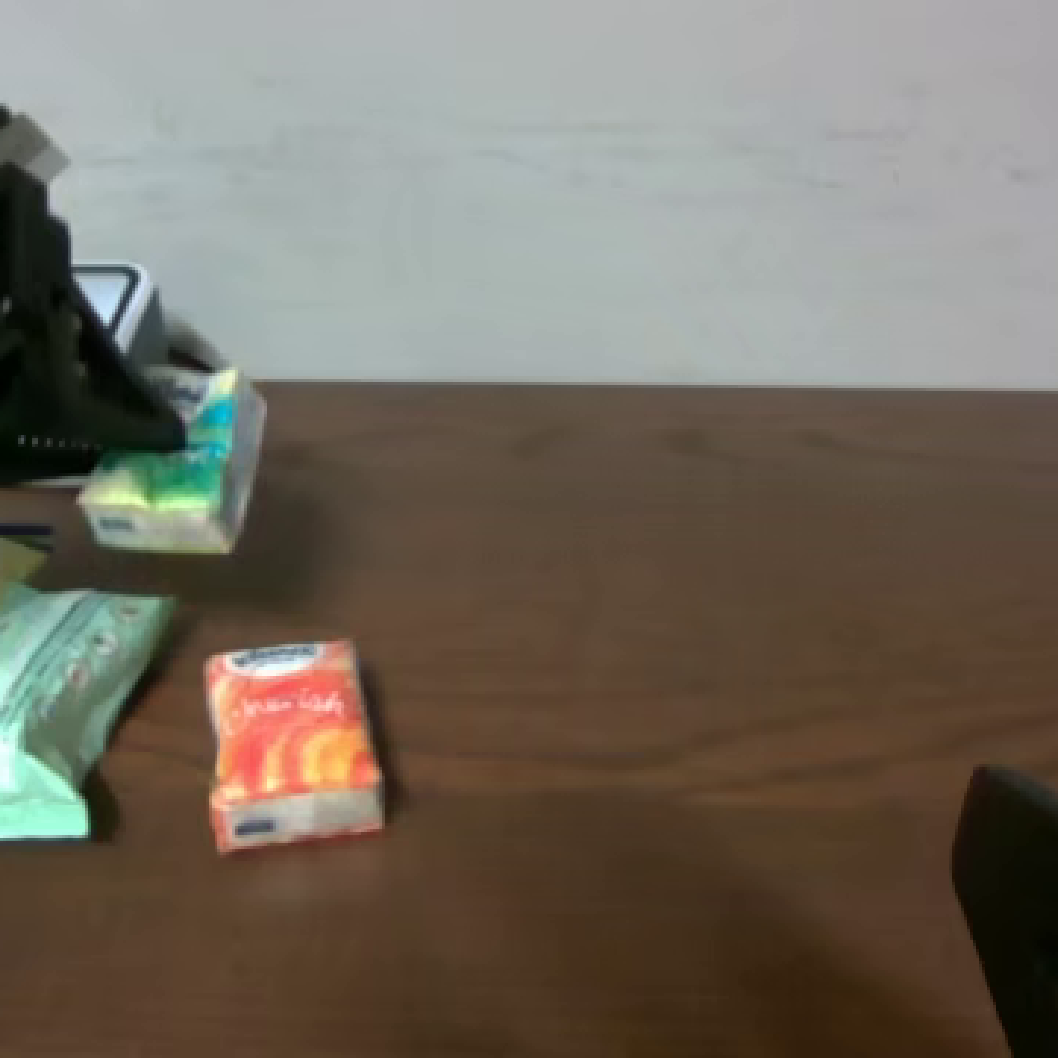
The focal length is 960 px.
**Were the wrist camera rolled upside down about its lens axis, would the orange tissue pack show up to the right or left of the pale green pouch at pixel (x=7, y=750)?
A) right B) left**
B

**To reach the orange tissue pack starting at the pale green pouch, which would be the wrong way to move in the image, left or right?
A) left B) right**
A

